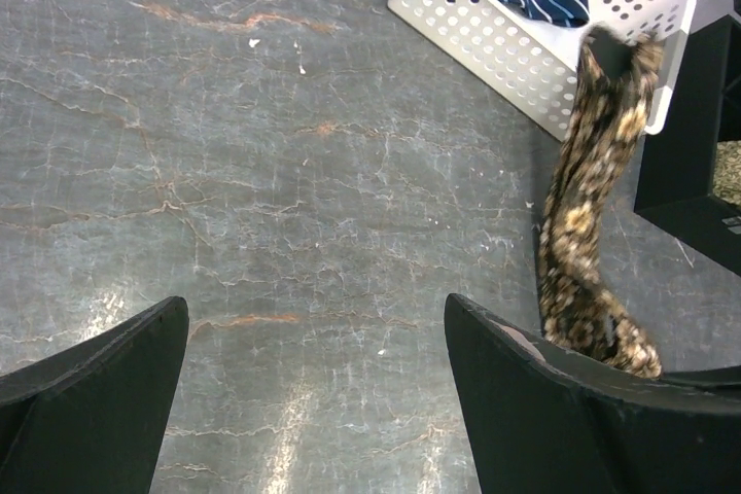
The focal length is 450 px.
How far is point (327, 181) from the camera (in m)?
0.387
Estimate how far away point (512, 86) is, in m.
0.446
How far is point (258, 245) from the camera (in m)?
0.358
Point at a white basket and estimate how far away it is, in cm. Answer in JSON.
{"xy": [517, 50], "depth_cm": 40.7}
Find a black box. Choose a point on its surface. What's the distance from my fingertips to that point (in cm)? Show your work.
Where the fingertips would meet: pixel (313, 304), depth ≈ 14.9 cm
Black box: pixel (677, 205), depth ≈ 47.4 cm
Forward = object depth - fingertip depth = 47.4 - 14.9 = 32.5 cm
Right of the fingertips ≈ 38.7 cm
Down from the fingertips ≈ -6.5 cm
Distance = √(forward² + right² + down²) = √(32.5² + 38.7² + (-6.5)²) = 51.0 cm
